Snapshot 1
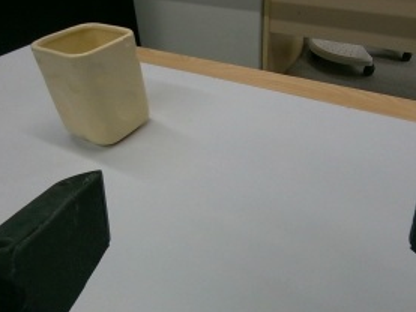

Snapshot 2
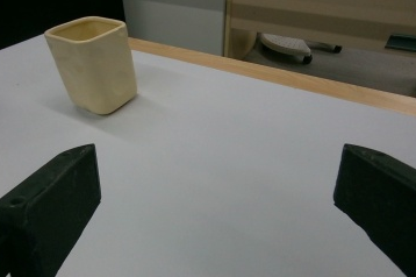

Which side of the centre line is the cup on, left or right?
left
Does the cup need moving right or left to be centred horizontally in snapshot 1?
right
